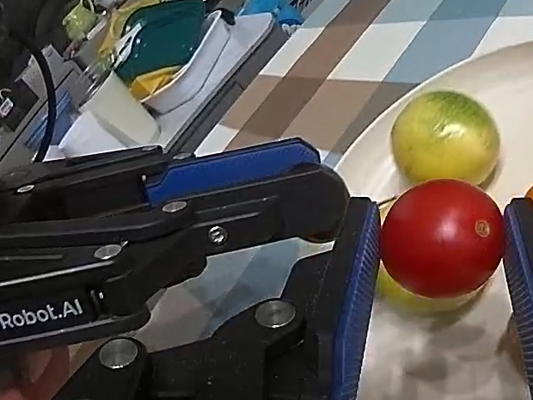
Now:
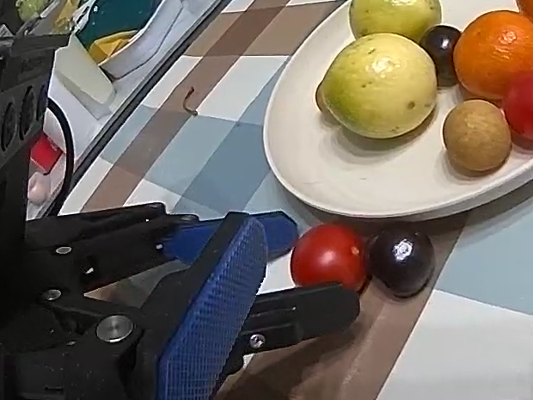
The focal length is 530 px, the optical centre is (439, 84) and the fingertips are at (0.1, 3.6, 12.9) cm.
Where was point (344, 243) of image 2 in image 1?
out of view
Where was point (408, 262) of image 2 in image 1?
out of view
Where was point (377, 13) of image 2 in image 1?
[423, 153]
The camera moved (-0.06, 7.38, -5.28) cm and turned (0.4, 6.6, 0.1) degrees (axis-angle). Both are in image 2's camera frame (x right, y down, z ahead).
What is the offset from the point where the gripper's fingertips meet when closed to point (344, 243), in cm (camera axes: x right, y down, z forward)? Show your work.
Match in image 1: out of view, so can't triangulate
Depth by eye ~ 21.3 cm
Right of the camera ~ -4.0 cm
Down from the camera ~ 6.6 cm
From the fingertips = (right, down, depth) - fingertips = (-4.0, 6.6, 21.3) - (0.1, 3.6, 12.9) = (-4.1, 3.0, 8.4) cm
Between the fingers? no
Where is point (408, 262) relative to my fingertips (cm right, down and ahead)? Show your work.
Match in image 1: out of view, so can't triangulate
Depth by eye ~ 20.0 cm
Right of the camera ~ -1.2 cm
Down from the camera ~ 7.0 cm
From the fingertips = (right, down, depth) - fingertips = (-1.2, 7.0, 20.0) - (0.1, 3.6, 12.9) = (-1.3, 3.4, 7.1) cm
Between the fingers? no
